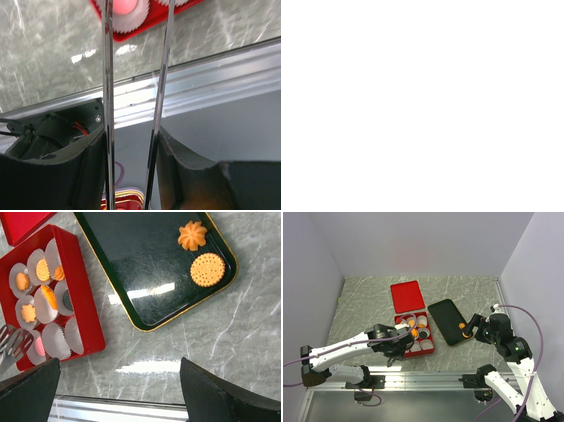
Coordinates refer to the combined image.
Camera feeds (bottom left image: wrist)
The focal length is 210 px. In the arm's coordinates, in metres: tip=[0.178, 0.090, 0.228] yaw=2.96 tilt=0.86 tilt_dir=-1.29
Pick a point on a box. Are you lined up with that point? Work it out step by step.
Box: at (87, 296)
Where the gripper would land if it went straight down: (187, 333)
Gap right in the image ≈ -0.186 m
Gap up in the image ≈ 0.066 m
Image right, in the arm's axes = (cos(yaw), sin(yaw)) = (cos(2.96), sin(2.96)) = (-0.984, 0.181)
Image up, in the arm's axes = (-sin(yaw), cos(yaw)) = (-0.181, -0.984)
Move = gap right * image right + gap up * image up = -0.186 * (-0.984, 0.181) + 0.066 * (-0.181, -0.984) = (0.171, -0.099) m
New position = tip + move = (0.178, 0.090) + (0.171, -0.099) = (0.349, -0.009) m
Length of the move = sqrt(0.171^2 + (-0.099)^2) = 0.198 m
Lined up (within 0.02 m)? 0.198 >= 0.02, so no
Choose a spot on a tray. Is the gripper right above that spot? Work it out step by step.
Tray: at (138, 264)
Where the gripper would land if it went straight down: (187, 333)
Gap right in the image ≈ -0.087 m
Gap up in the image ≈ 0.118 m
Image right, in the arm's axes = (cos(yaw), sin(yaw)) = (cos(2.96), sin(2.96)) = (-0.984, 0.181)
Image up, in the arm's axes = (-sin(yaw), cos(yaw)) = (-0.181, -0.984)
Move = gap right * image right + gap up * image up = -0.087 * (-0.984, 0.181) + 0.118 * (-0.181, -0.984) = (0.064, -0.132) m
New position = tip + move = (0.178, 0.090) + (0.064, -0.132) = (0.242, -0.042) m
Length of the move = sqrt(0.064^2 + (-0.132)^2) = 0.147 m
Lined up (within 0.02 m)? 0.147 >= 0.02, so no
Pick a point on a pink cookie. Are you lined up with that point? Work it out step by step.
Pink cookie: at (40, 348)
Where the gripper would land if it went straight down: (187, 333)
Gap right in the image ≈ -0.333 m
Gap up in the image ≈ -0.050 m
Image right, in the arm's axes = (cos(yaw), sin(yaw)) = (cos(2.96), sin(2.96)) = (-0.984, 0.181)
Image up, in the arm's axes = (-sin(yaw), cos(yaw)) = (-0.181, -0.984)
Move = gap right * image right + gap up * image up = -0.333 * (-0.984, 0.181) + (-0.050) * (-0.181, -0.984) = (0.337, -0.011) m
New position = tip + move = (0.178, 0.090) + (0.337, -0.011) = (0.515, 0.079) m
Length of the move = sqrt(0.337^2 + (-0.011)^2) = 0.337 m
Lined up (within 0.02 m)? 0.337 >= 0.02, so no
